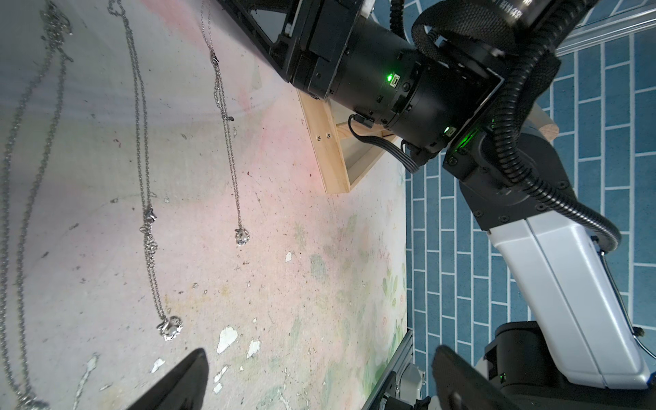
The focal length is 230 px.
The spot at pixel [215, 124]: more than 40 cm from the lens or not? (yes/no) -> no
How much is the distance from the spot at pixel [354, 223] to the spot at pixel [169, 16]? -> 33.3 cm
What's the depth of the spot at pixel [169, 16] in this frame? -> 16.6 cm
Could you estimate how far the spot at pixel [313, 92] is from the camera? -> 15.4 cm
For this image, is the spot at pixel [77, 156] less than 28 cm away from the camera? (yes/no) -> yes
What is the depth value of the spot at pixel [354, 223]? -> 41.2 cm
